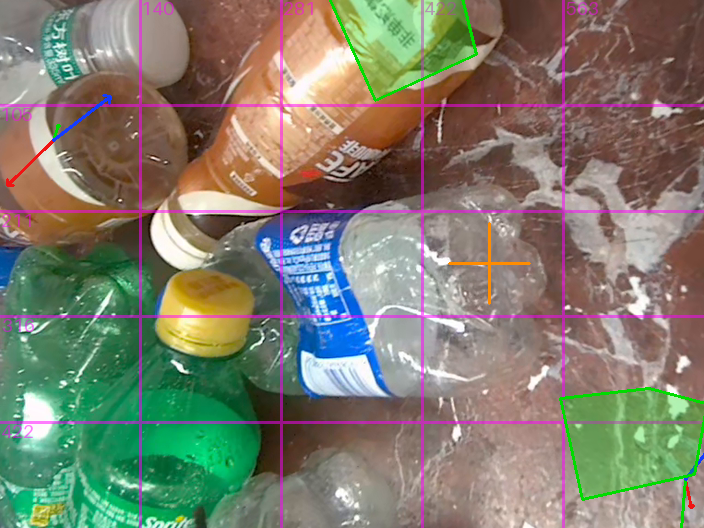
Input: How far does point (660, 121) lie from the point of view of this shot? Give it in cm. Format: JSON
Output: {"answer_cm": 18.6}
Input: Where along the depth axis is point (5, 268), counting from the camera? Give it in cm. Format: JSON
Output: {"answer_cm": 32.9}
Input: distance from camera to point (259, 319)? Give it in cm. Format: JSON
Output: {"answer_cm": 24.9}
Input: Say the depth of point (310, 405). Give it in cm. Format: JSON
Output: {"answer_cm": 27.0}
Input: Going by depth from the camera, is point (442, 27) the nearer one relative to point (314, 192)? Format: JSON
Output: {"answer": true}
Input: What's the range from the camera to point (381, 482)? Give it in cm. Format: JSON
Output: {"answer_cm": 23.1}
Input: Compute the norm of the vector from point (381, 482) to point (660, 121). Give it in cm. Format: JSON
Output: {"answer_cm": 15.1}
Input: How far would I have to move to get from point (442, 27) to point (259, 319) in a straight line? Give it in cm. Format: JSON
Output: {"answer_cm": 12.7}
